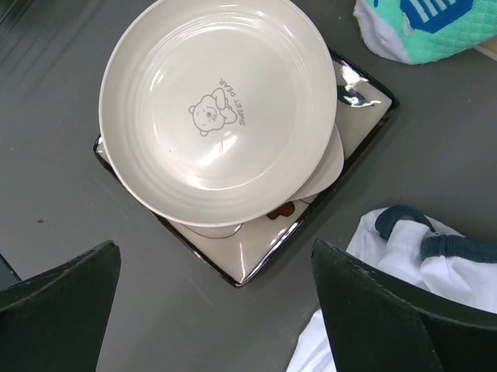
Query: How far ahead of the fingertips is the teal sock seen at (406, 29), measured along the gripper's pointing direction? Tell me briefly.
Result: 18.8 centimeters more.
Query: distance from fingertips to the white cloth seen at (458, 279)? Tell me briefly.
Result: The white cloth seen at (458, 279) is 16.7 centimeters away.
Query: Need the left-right offset of the teal sock seen at (406, 29) wrt the fingertips. Tell me briefly.
Result: 14.7 centimeters to the right or so.
